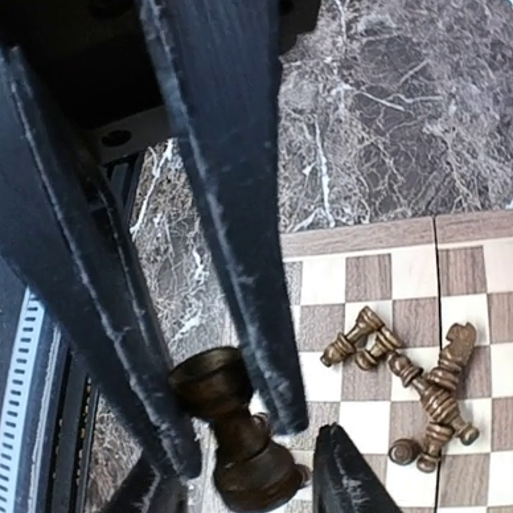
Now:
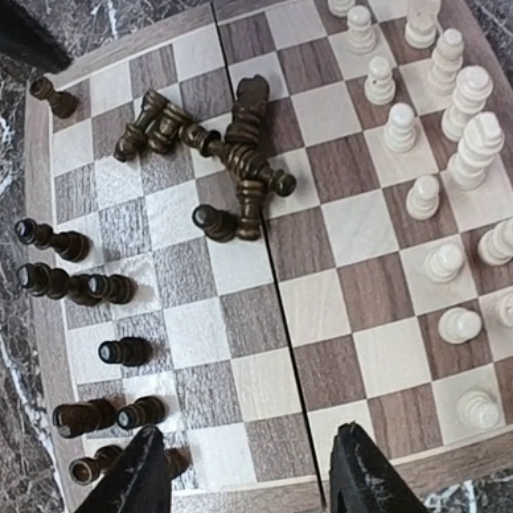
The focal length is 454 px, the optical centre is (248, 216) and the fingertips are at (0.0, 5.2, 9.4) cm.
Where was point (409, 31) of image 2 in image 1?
out of view
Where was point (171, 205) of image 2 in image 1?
[364, 418]
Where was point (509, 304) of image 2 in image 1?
out of view
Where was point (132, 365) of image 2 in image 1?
out of view
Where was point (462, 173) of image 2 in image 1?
out of view
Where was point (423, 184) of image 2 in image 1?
out of view
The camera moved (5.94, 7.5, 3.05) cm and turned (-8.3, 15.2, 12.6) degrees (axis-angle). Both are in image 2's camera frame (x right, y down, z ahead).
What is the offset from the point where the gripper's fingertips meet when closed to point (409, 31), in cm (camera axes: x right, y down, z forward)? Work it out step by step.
Same point in image 1: out of view, so can't triangulate
Depth by eye: about 21.4 cm
Right of the camera: about 8.4 cm
Down from the camera: about -9.7 cm
From the fingertips = (right, down, depth) - fingertips = (8.4, -9.7, 21.4) - (0.0, 5.2, 9.4) = (8.4, -14.9, 12.0) cm
Is that point where the fingertips would close? no
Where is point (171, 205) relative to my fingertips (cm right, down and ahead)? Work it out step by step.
Same point in image 1: (364, 418)
Lens distortion: too large to triangulate
Depth by eye: about 23.2 cm
Right of the camera = (x - centre x) * depth / focal length = (171 - 248) * 23.2 / 454 = -3.9 cm
Down from the camera = (y - centre y) * depth / focal length = (205 - 216) * 23.2 / 454 = -0.6 cm
From the fingertips = (right, down, depth) - fingertips = (-3.9, -0.6, 23.2) - (0.0, 5.2, 9.4) = (-3.9, -5.8, 13.8) cm
Is that point where the fingertips would close? no
